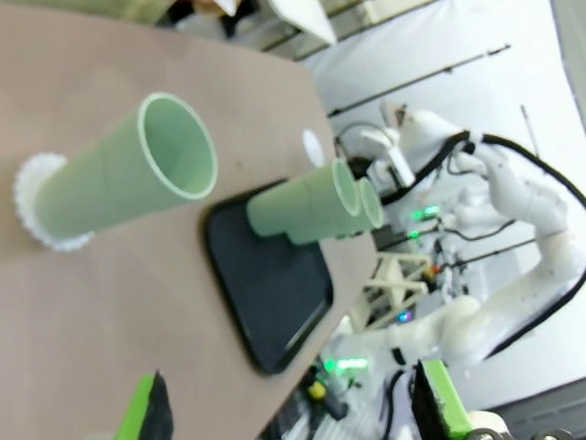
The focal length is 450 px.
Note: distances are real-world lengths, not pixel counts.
Going straight from the spot at pixel (249, 356) to the spot at pixel (275, 88) covers 24.0 inches.
The actual distance between the spot at pixel (366, 16) and the spot at pixel (110, 99) is close to 130.1 inches.
Relative to the camera, the spot at pixel (235, 295) sits at a depth of 24.3 inches.
Of the spot at pixel (526, 386) and the spot at pixel (110, 99), the camera is farther from the spot at pixel (526, 386).
From the lens, the spot at pixel (275, 88) is about 38.6 inches away.
From the look of it, the spot at pixel (249, 356) is 23.7 inches from the camera.
The spot at pixel (366, 16) has a depth from the camera of 132.0 inches.
The camera sees the spot at pixel (524, 1) at a depth of 105.8 inches.
